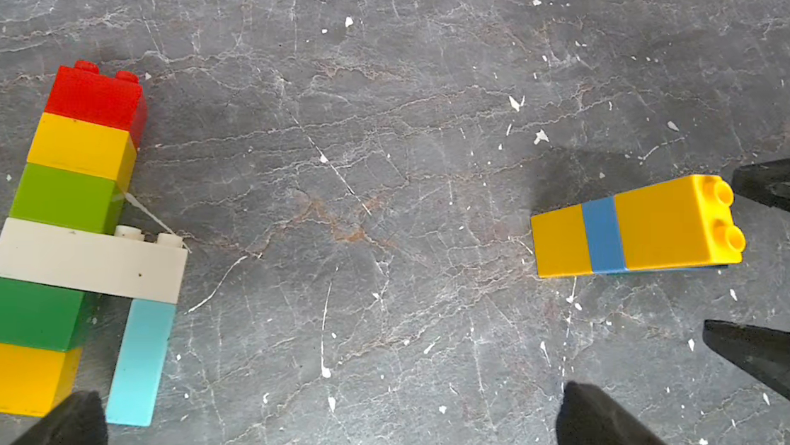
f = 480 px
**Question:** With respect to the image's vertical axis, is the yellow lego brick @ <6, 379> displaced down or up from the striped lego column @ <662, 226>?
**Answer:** Down

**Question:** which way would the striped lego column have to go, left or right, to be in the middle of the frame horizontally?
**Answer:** Left

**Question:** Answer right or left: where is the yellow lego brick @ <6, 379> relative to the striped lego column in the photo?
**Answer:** Left

